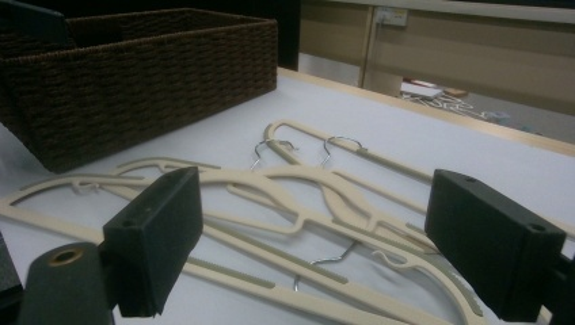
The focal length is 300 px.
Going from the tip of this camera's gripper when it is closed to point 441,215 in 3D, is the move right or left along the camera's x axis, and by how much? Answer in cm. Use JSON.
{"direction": "right", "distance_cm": 3.9}

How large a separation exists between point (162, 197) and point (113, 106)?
32.6 centimetres

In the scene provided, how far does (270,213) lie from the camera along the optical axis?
0.275 meters

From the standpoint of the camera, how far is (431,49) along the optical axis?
151.9 cm

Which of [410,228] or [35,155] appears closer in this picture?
[410,228]

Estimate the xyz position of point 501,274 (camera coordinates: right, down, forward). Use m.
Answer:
(0.052, 0.027, 0.070)

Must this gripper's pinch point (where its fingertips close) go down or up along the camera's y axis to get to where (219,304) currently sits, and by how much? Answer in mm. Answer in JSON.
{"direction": "down", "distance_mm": 89}

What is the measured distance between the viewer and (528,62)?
49.09 inches

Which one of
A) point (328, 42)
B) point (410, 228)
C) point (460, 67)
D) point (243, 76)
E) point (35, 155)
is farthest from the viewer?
point (328, 42)

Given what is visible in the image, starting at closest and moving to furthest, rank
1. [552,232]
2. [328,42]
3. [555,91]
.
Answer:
[552,232] → [555,91] → [328,42]

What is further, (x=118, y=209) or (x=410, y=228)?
(x=118, y=209)

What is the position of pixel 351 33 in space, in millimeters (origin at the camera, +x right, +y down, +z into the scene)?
(402, -798, 1792)

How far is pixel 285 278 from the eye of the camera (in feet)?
0.717

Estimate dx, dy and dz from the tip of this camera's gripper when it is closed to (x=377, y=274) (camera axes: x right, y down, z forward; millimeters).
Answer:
(59, 75, 107)

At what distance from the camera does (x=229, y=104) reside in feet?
1.550

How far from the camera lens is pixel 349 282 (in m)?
0.214

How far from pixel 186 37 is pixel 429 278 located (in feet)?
1.238

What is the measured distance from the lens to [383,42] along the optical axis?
1.691 metres

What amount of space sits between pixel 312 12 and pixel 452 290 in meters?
2.053

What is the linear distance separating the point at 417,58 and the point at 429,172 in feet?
4.916

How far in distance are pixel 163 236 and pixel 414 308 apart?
18.9 centimetres

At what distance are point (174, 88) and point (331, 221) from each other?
273 millimetres

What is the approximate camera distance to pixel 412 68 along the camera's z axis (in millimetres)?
1631

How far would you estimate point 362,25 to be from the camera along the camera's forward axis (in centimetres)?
171.8

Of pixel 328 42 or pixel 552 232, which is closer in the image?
pixel 552 232

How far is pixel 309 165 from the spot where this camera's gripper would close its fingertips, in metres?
0.224

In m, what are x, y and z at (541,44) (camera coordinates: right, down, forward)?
(1.043, -0.489, 1.193)
